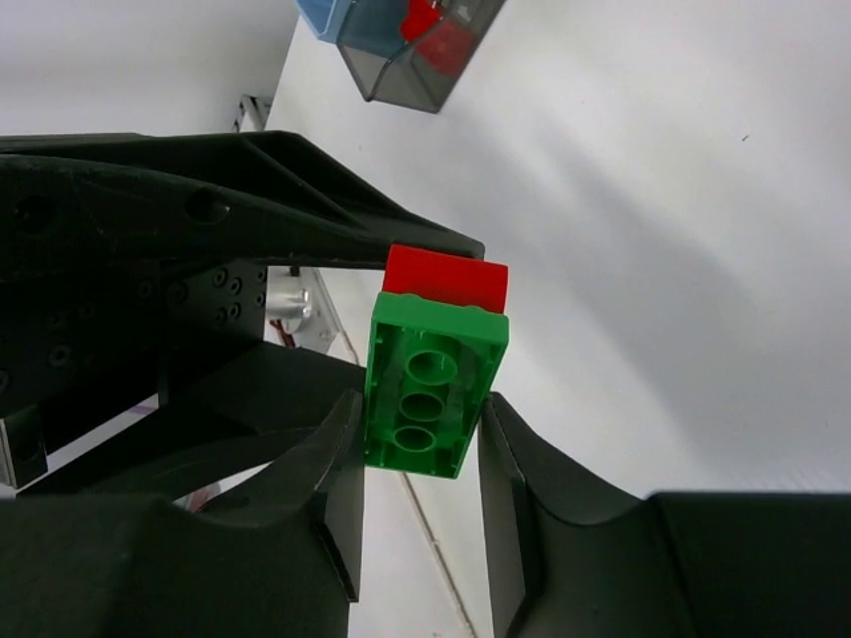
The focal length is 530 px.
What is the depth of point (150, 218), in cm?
11.3
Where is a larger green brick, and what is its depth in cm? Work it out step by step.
Position in the image: (435, 352)
Edges: (367, 376), (486, 395)
Apparent size = sqrt((486 - 367)^2 + (395 - 376)^2) = 121 px
Real size: about 3.0 cm
Distance from the camera = focal length * real size / apparent size = 530 * 3.0 / 121 = 13.1 cm
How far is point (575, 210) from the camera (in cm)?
31.4
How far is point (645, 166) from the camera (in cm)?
27.8
